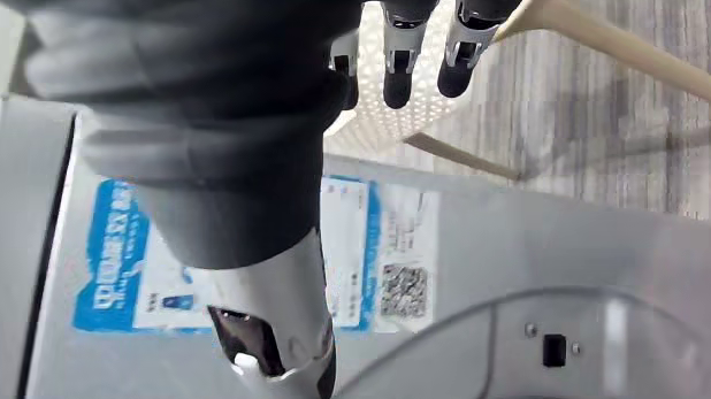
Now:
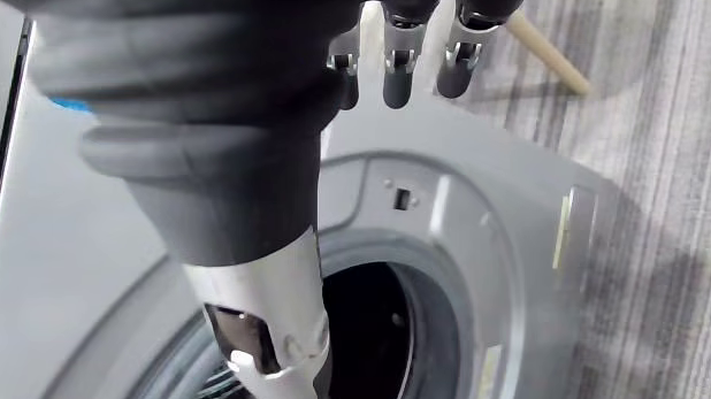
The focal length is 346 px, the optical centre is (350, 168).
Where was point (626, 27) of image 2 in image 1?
out of view
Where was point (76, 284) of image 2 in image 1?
out of view
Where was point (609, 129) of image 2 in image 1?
out of view
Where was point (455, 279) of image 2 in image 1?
out of view
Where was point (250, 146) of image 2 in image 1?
on the gripper
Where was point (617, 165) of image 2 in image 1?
out of view
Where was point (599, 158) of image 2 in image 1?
out of view
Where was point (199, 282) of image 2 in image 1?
on the gripper
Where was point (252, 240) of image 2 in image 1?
on the gripper
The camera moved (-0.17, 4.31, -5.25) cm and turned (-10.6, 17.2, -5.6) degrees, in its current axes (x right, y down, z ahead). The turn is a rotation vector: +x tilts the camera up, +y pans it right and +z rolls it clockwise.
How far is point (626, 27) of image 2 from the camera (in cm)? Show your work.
Same point in image 1: out of view, so can't triangulate
Depth by eye ≈ 55.1 cm
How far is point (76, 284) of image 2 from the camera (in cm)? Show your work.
Same point in image 1: out of view, so can't triangulate
Depth by eye ≈ 15.0 cm
